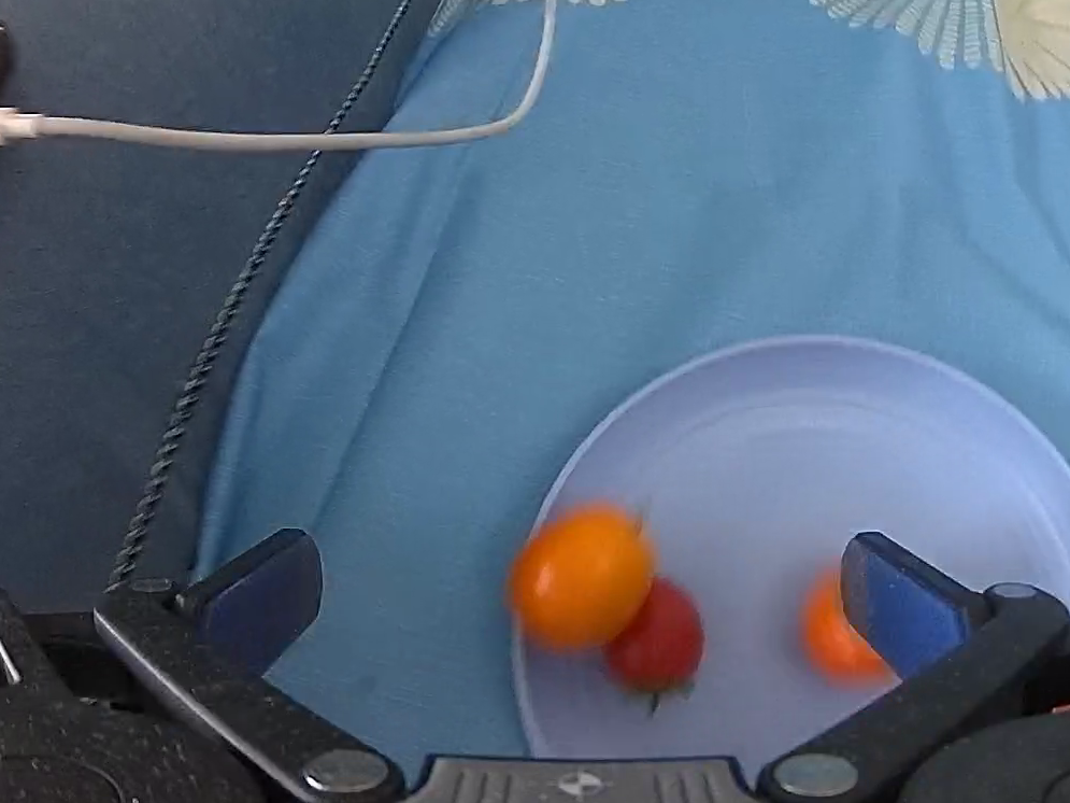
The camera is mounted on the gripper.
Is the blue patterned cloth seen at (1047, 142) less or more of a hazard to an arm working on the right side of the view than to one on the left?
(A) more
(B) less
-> A
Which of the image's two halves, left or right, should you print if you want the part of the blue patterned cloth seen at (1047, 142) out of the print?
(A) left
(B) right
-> A
